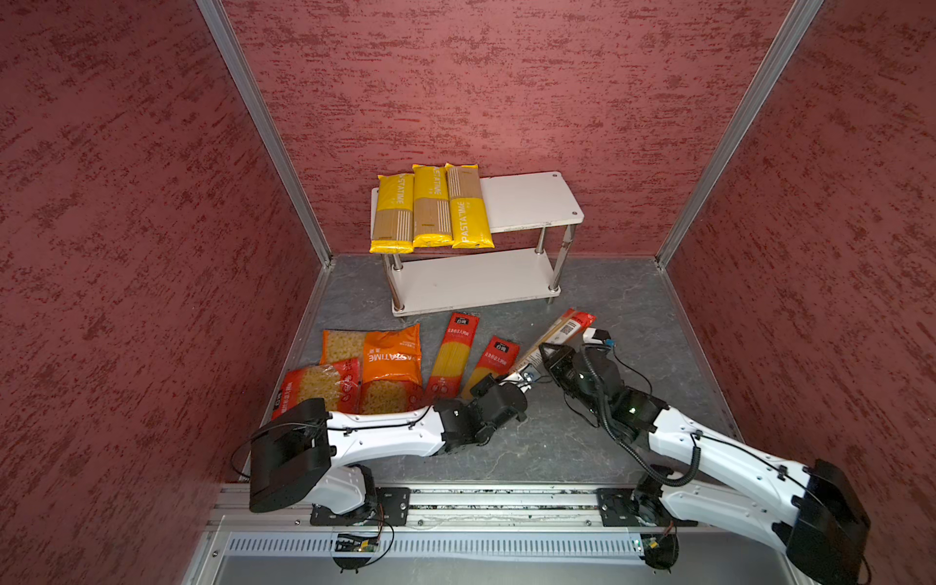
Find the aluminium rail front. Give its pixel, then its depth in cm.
(531, 510), 76.7 cm
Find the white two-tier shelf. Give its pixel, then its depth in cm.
(542, 201), 87.1 cm
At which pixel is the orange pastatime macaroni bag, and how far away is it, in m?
(394, 350), 0.931 m
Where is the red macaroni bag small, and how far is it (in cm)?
(337, 383), 86.5 cm
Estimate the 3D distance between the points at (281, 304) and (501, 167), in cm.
73.9
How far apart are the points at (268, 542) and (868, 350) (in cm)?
117.9
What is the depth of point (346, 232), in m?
1.182
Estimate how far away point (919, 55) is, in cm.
54.6
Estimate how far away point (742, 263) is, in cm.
90.5
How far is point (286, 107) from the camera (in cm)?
88.0
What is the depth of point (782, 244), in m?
0.787
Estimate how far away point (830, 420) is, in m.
0.677
